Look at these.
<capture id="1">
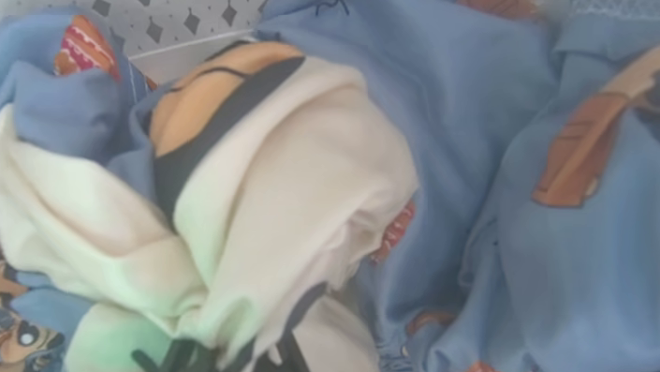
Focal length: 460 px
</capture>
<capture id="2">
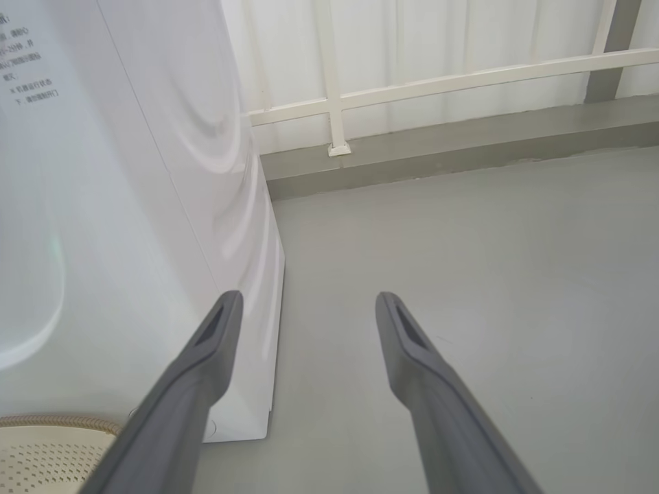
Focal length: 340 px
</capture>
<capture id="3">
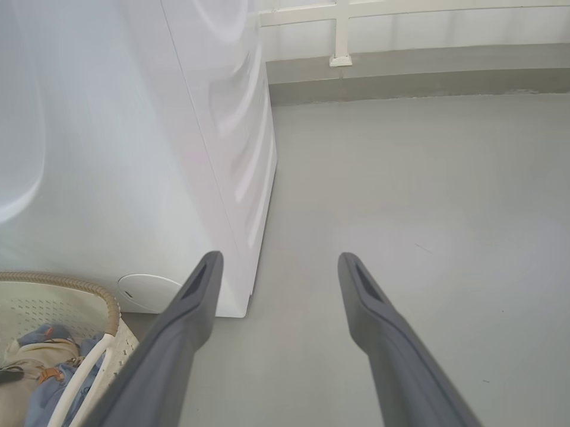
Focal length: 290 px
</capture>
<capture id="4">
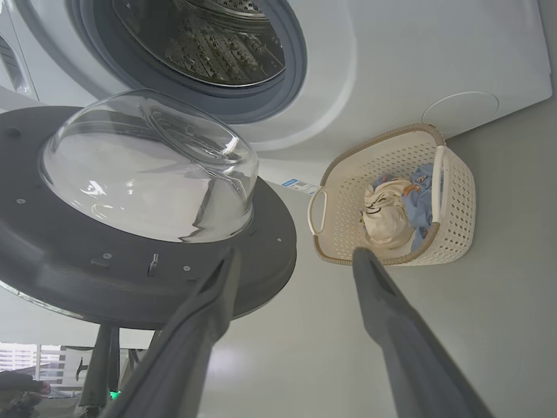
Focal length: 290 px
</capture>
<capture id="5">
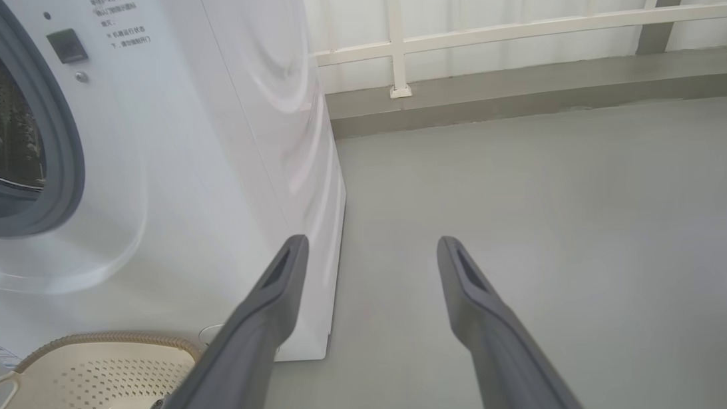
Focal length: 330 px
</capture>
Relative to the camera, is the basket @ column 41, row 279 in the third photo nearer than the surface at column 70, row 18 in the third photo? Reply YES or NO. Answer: NO.
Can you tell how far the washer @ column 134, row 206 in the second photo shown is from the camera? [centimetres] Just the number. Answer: 23.2
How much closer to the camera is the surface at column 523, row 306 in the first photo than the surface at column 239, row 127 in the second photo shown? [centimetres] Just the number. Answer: 41.2
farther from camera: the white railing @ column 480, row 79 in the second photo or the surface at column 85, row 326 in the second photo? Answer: white railing @ column 480, row 79 in the second photo
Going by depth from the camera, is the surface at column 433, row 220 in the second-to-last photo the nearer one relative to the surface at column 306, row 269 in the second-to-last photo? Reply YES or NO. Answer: YES.
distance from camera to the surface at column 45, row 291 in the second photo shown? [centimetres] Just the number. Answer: 28.6
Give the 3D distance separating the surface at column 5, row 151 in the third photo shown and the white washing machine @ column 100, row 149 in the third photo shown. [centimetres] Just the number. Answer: 12.2
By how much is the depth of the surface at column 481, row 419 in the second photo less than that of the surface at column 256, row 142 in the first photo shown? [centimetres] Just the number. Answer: 3.5
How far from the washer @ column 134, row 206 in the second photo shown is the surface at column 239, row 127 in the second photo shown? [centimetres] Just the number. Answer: 34.0
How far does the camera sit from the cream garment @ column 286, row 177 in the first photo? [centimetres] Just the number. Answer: 9.9
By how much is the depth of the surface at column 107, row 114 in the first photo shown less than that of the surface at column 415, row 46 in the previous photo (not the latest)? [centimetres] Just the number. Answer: 23.6
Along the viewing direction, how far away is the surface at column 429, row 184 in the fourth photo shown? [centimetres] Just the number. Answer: 45.6
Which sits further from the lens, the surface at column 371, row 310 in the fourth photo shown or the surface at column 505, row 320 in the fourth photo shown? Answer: surface at column 505, row 320 in the fourth photo shown
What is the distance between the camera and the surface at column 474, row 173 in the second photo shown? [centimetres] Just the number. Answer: 105.3
